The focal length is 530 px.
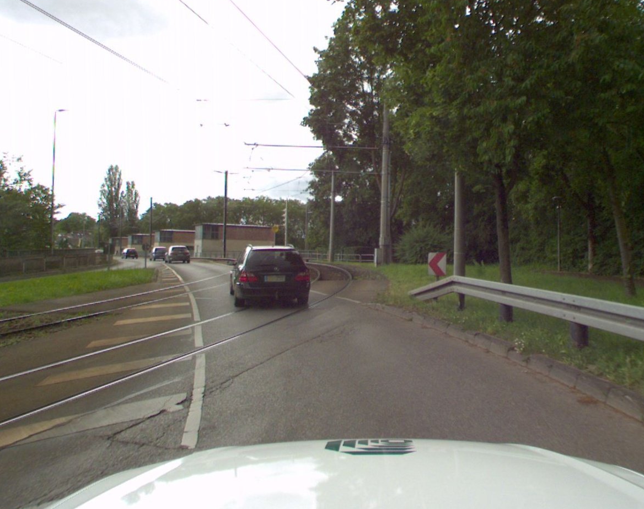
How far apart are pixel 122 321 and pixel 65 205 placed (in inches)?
1156

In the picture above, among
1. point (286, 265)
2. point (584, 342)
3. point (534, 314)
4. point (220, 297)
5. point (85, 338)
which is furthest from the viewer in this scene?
point (220, 297)

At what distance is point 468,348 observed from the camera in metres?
7.19

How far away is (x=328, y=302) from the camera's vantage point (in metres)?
13.2

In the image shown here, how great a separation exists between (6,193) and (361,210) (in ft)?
101

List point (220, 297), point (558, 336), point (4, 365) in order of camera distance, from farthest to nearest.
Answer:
1. point (220, 297)
2. point (4, 365)
3. point (558, 336)

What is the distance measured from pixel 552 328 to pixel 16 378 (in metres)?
6.52

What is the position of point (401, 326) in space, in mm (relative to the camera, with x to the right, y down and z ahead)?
(1435, 1225, 9290)

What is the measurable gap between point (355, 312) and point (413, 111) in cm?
464

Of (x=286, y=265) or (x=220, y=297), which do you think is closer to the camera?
(x=286, y=265)

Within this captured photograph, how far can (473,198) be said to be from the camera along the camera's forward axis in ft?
124

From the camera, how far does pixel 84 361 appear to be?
7.28 m

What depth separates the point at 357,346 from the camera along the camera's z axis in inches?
299

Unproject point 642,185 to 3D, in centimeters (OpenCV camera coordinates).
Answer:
(1345, -285, 2125)

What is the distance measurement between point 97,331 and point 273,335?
128 inches

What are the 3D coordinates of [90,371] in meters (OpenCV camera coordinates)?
(-2.69, 1.36, 6.62)

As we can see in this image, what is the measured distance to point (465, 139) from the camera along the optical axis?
12143mm

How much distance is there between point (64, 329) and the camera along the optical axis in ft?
32.7

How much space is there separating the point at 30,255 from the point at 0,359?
2470 centimetres

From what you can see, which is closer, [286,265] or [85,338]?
[85,338]

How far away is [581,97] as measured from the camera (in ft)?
30.6

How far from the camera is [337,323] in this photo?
982 cm

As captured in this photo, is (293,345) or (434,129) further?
(434,129)
